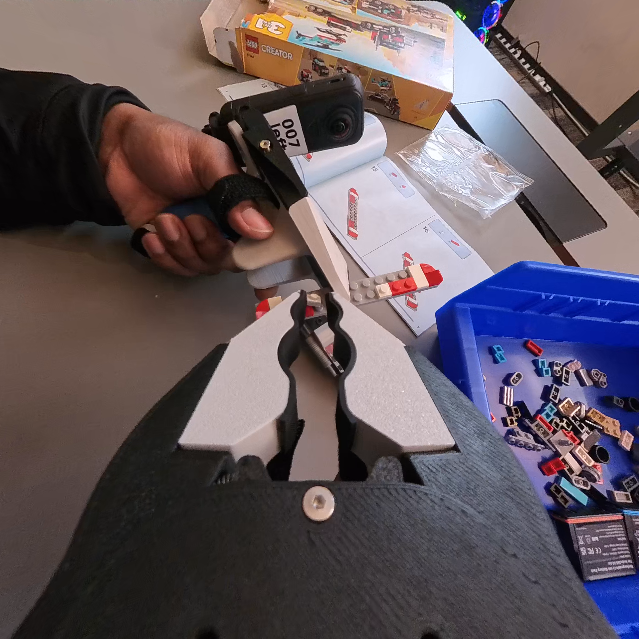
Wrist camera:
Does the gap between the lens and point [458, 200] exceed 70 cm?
No.
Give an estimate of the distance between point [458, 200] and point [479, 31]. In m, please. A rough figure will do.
2.46 m.
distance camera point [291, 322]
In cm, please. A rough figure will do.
11 cm.
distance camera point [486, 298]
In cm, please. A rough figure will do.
20 cm.
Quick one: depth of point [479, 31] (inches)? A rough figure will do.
70 in.
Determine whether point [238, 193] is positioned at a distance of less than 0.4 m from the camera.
Yes.
